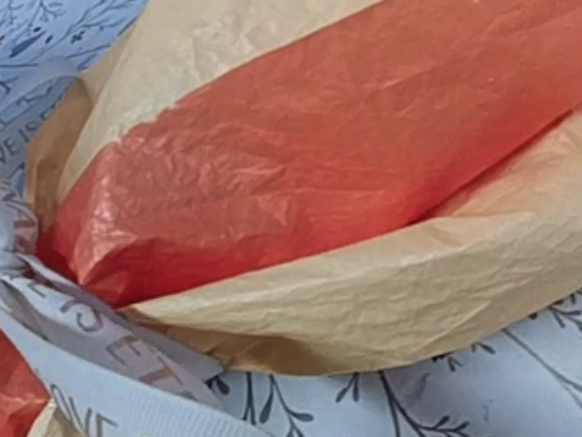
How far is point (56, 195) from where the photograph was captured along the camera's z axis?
0.157m

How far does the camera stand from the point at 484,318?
5.23 inches

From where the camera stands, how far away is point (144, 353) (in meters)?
0.119

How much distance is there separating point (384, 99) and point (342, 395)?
91 mm

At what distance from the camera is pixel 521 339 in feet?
0.526

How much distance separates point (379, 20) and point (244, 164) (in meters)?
0.042

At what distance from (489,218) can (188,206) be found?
0.065 metres

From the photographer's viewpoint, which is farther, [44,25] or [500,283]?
[44,25]

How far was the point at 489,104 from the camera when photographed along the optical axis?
0.120 m

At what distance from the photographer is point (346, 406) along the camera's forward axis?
16.7cm

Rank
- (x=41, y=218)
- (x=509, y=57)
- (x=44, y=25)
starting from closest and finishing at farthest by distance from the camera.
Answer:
(x=509, y=57)
(x=41, y=218)
(x=44, y=25)

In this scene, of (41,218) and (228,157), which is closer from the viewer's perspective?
(228,157)

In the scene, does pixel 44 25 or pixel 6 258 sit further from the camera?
pixel 44 25

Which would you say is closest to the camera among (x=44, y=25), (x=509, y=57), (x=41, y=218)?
(x=509, y=57)

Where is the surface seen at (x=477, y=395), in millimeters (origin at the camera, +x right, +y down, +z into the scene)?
(52, 49, 156)

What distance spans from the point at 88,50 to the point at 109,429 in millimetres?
305

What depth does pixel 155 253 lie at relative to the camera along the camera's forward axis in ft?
0.441

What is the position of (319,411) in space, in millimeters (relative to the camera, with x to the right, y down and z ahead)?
(9, 57, 169)

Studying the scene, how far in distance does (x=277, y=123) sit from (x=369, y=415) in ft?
0.290

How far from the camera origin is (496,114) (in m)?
0.121

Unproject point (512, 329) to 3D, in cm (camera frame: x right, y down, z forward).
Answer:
(6.4, 3.2, 16.3)

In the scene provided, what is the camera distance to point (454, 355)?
165mm

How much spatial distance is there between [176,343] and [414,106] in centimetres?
7.7
